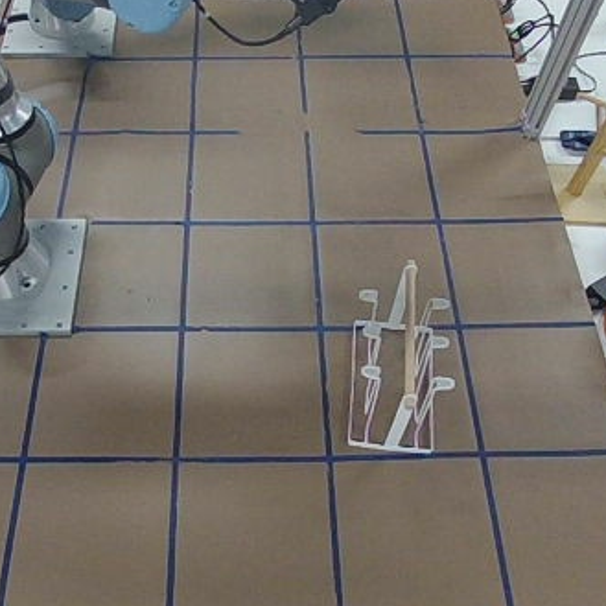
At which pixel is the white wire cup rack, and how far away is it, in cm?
(389, 358), 114.5 cm
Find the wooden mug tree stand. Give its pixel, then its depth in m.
(590, 196), 1.407 m
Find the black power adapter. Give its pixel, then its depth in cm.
(599, 293), 125.5 cm
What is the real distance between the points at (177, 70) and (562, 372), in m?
1.026
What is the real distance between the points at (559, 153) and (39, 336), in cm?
116.1
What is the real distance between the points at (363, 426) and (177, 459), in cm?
29.8
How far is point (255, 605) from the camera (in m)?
0.956
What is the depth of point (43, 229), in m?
1.275
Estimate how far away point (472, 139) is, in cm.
140.2
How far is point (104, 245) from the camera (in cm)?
127.1
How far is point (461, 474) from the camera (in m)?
1.046
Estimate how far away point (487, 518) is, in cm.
101.0
